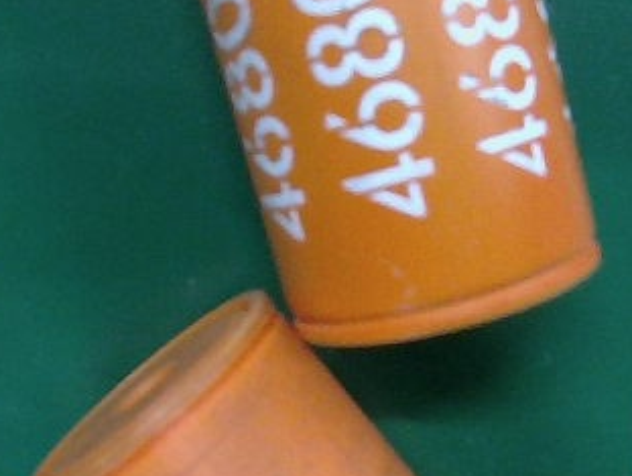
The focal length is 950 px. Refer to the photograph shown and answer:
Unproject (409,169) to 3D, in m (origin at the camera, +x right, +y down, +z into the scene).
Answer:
(0.012, -0.008, 0.117)

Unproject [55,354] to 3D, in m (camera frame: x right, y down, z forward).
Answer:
(-0.043, 0.019, 0.157)

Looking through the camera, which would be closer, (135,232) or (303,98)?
(303,98)

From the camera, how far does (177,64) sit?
0.152m

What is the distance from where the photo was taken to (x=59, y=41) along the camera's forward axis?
0.150m

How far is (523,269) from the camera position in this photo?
0.119 meters

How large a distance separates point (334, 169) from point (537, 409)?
0.069m

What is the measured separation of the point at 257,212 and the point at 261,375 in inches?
1.61

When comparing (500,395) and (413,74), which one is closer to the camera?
(413,74)

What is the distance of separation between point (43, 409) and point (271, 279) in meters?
0.044

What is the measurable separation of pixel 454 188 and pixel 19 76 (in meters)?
0.075

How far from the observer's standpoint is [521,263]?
11.9 centimetres

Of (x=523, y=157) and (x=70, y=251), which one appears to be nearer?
(x=523, y=157)

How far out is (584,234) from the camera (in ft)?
0.411

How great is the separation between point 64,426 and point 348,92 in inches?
3.14

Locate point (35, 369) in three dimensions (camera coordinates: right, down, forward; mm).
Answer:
(-47, 22, 157)

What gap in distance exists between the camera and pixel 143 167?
6.06 inches

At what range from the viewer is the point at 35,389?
0.157 m

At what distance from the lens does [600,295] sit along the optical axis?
0.163 m

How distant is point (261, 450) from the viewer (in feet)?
0.392
